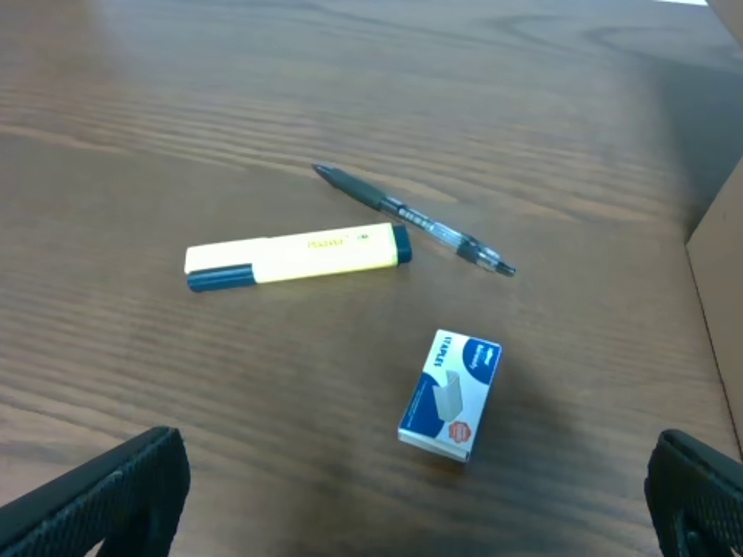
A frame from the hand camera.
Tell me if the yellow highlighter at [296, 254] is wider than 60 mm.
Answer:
No.
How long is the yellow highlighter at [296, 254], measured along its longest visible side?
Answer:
115 mm.
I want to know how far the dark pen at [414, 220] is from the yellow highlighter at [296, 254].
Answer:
72 mm.
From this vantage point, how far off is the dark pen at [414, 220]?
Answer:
293 mm.
